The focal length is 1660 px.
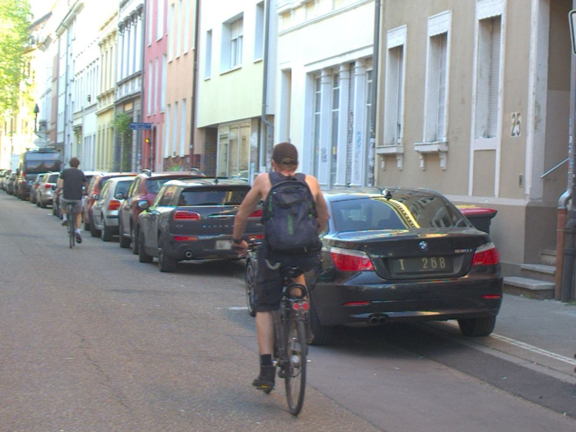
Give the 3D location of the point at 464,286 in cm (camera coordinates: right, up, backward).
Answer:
(160, -63, -1514)

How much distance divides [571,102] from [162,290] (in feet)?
19.3

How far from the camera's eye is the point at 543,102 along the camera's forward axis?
70.0 feet

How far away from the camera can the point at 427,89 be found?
26923mm

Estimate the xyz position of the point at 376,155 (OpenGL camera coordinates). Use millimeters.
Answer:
(1664, 1129, -31112)

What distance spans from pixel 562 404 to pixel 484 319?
2.79m

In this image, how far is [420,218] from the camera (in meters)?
15.2

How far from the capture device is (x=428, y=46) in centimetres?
2702

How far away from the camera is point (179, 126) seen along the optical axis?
57.1 metres

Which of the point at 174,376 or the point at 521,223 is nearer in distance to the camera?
the point at 174,376

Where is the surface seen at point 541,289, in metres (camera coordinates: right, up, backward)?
(3.04, -0.88, -20.05)

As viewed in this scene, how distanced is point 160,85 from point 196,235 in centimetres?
3973

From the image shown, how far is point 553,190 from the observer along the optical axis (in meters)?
21.3

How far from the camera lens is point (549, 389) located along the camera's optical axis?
42.7ft

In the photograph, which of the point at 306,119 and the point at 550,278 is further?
the point at 306,119

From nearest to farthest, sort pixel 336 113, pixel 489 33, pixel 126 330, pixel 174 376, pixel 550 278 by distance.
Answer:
pixel 174 376 < pixel 126 330 < pixel 550 278 < pixel 489 33 < pixel 336 113

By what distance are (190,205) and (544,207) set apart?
668 cm

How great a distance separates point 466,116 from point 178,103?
35.9 meters

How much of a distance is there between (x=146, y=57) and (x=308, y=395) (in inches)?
2410

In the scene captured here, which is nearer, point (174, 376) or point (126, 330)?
point (174, 376)

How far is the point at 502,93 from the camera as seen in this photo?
23.6 m

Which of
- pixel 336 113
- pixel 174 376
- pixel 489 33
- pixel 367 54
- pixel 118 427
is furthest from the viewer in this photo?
pixel 336 113

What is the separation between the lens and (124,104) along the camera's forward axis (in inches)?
3088
